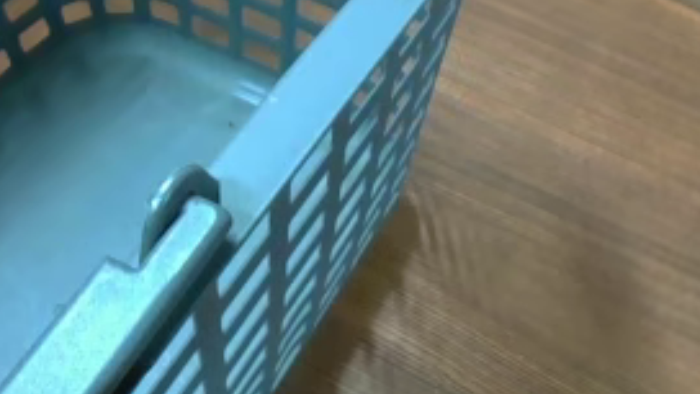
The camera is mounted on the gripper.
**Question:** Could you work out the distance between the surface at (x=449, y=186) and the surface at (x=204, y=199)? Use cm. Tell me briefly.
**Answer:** Somewhere around 36.6 centimeters.

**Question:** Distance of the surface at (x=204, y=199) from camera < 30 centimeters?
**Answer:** Yes

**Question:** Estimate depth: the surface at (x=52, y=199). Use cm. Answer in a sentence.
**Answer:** Its depth is about 47.8 centimeters.

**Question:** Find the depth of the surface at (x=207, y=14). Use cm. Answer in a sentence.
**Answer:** The camera is 51.4 centimeters from the surface at (x=207, y=14).

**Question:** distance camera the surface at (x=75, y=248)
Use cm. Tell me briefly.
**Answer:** Looks like 46.2 centimeters.

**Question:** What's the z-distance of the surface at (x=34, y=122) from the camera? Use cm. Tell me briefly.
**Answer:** Somewhere near 50.5 centimeters.

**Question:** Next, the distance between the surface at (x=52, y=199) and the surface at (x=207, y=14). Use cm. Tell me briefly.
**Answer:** Roughly 13.8 centimeters.

